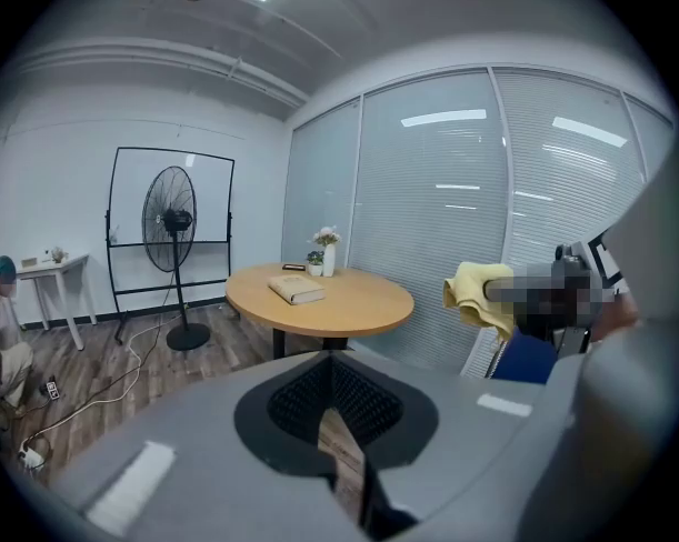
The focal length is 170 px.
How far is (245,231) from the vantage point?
6.100 ft

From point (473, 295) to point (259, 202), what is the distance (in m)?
2.25

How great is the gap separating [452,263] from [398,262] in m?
0.37

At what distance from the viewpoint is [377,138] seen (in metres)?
1.18

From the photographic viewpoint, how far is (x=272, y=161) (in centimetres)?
191.2

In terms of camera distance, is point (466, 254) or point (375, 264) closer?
point (466, 254)

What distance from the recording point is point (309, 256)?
101.1 centimetres

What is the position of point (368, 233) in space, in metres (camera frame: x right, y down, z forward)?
(0.233, -0.301, 1.322)

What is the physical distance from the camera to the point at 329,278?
1004 mm

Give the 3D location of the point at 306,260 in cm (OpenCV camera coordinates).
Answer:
(-37.1, -11.8, 183.2)

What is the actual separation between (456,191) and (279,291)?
1.17 metres

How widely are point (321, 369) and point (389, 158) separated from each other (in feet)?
4.81

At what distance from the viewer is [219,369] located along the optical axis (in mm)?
958

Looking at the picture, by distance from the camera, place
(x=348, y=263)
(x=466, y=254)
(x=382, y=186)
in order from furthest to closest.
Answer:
(x=348, y=263) > (x=382, y=186) > (x=466, y=254)

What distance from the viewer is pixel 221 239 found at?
154.1cm

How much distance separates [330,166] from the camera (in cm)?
151.3

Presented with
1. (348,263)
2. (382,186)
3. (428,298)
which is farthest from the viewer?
(348,263)

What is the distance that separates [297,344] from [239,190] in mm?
1871

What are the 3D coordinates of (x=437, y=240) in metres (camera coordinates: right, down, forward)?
(0.637, -0.199, 1.000)

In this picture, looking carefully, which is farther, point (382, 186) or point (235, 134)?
point (235, 134)

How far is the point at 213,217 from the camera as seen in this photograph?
56.52 inches

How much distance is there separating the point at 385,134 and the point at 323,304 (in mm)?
1411

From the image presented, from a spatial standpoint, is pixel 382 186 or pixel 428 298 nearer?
pixel 428 298
